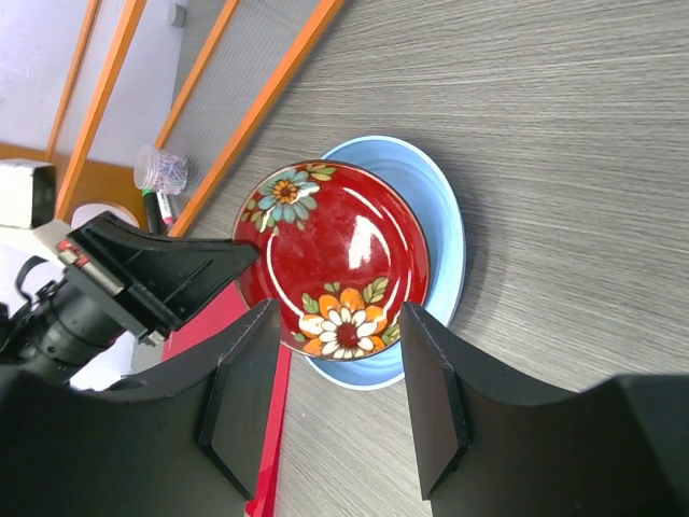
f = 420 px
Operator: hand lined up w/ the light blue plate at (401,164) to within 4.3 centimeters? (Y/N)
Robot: N
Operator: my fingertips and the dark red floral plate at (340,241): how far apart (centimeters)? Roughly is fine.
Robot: About 17 centimeters
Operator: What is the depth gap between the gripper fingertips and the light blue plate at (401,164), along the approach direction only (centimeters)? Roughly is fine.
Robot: About 18 centimeters
